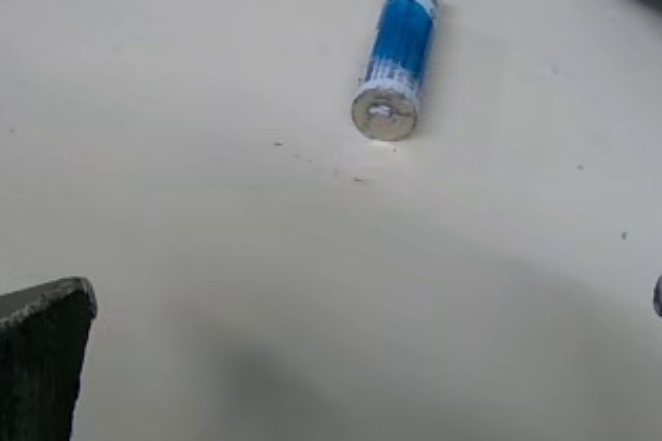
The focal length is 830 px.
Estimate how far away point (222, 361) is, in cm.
13.6
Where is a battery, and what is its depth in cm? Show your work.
Position in the image: (388, 104)
Edge pixels: (373, 46), (425, 63)
Size in pixels = √((425 - 373)² + (63 - 46)²) = 55 px
True size ≈ 1.2 cm
Distance from the camera = focal length · true size / size in pixels = 830 · 1.2 / 55 = 18.1 cm
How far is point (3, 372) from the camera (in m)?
0.074
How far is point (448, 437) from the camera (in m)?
0.126
